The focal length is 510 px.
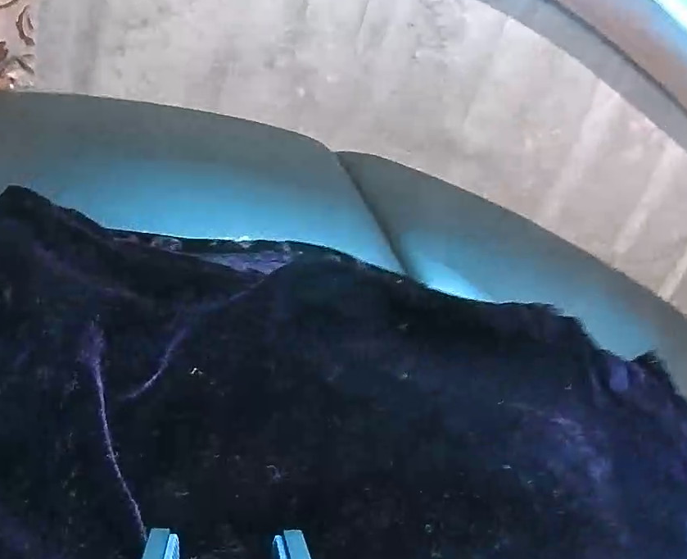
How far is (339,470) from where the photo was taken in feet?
0.548

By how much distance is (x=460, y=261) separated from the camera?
0.420 m

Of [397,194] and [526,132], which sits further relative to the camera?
[526,132]

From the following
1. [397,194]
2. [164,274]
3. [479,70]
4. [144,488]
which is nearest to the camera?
[144,488]

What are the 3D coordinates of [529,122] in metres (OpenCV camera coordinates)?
(0.292, -0.251, 0.713)

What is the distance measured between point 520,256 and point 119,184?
38.5cm

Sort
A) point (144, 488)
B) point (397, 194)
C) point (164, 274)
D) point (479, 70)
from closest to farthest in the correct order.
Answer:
point (144, 488) → point (164, 274) → point (397, 194) → point (479, 70)

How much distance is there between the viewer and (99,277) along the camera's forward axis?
187 millimetres

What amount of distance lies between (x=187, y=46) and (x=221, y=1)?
81 mm

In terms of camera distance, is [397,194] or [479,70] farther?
[479,70]

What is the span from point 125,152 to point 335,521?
0.327 metres

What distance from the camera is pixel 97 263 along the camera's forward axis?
0.188m

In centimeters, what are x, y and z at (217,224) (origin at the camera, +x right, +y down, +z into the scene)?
(-7.8, -3.6, 31.1)

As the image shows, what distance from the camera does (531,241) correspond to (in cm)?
56.8

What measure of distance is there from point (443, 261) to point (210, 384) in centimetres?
27.0

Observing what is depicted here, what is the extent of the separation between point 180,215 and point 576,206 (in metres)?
0.708

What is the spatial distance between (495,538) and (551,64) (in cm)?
70.1

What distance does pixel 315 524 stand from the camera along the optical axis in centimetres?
14.6

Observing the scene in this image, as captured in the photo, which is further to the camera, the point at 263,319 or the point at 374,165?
the point at 374,165

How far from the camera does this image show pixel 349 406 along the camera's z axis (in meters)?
0.191

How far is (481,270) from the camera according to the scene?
42.4cm

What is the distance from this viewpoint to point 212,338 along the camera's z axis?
190 millimetres

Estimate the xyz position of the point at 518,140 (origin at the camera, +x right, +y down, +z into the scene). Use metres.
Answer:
(0.276, -0.224, 0.728)
